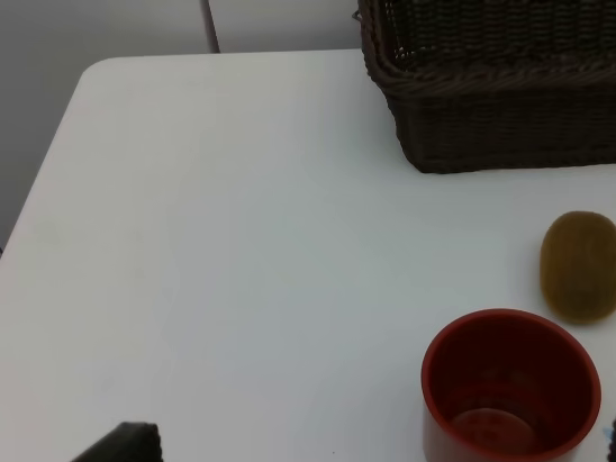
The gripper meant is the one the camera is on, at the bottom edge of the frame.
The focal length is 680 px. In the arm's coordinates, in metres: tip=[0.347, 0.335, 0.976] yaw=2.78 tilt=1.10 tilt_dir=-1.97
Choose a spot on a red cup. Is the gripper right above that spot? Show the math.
Red cup: pixel (512, 411)
Going straight down, the gripper lands: below the picture
Error right in the picture ≈ 0.099 m
Error up in the picture ≈ 0.136 m
Picture right, in the arm's axes = (cos(yaw), sin(yaw)) = (cos(2.78), sin(2.78)) = (-0.935, 0.354)
Picture up, in the arm's axes = (-sin(yaw), cos(yaw)) = (-0.354, -0.935)
Move = error right × picture right + error up × picture up = 0.099 × (-0.935, 0.354) + 0.136 × (-0.354, -0.935) = (-0.141, -0.092) m
New position = tip + move = (0.347, 0.335) + (-0.141, -0.092) = (0.206, 0.243) m
Length of the move = √((-0.141)² + (-0.092)²) = 0.168 m
Lined up (within 0.02 m)? 0.168 ≥ 0.02, so no
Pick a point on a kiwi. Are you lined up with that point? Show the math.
Kiwi: pixel (585, 265)
Going straight down, the gripper lands: below the picture
Error right in the picture ≈ 0.153 m
Error up in the picture ≈ 0.227 m
Picture right, in the arm's axes = (cos(yaw), sin(yaw)) = (cos(2.78), sin(2.78)) = (-0.935, 0.354)
Picture up, in the arm's axes = (-sin(yaw), cos(yaw)) = (-0.354, -0.935)
Move = error right × picture right + error up × picture up = 0.153 × (-0.935, 0.354) + 0.227 × (-0.354, -0.935) = (-0.223, -0.158) m
New position = tip + move = (0.347, 0.335) + (-0.223, -0.158) = (0.124, 0.177) m
Length of the move = √((-0.223)² + (-0.158)²) = 0.273 m
Lined up (within 0.02 m)? 0.273 ≥ 0.02, so no
